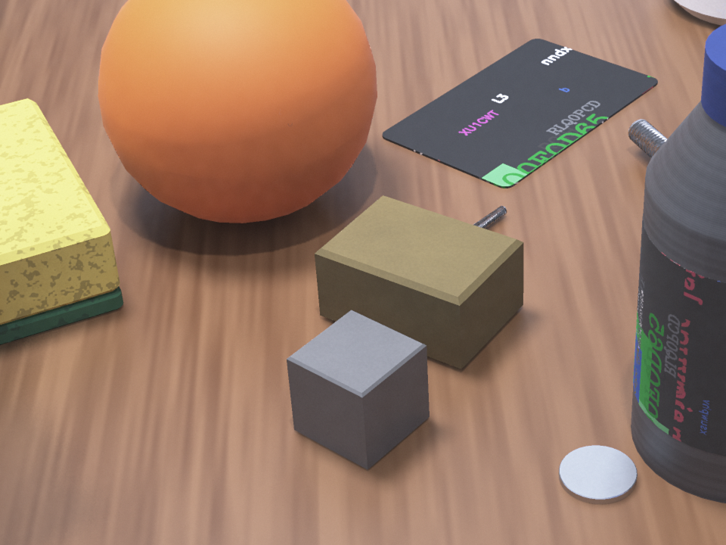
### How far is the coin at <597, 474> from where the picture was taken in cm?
38.2cm

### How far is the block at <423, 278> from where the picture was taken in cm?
41.5cm

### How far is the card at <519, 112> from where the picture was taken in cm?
52.7cm

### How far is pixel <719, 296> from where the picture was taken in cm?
34.2cm

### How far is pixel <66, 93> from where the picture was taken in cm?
55.7cm

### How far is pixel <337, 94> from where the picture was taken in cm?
44.7cm

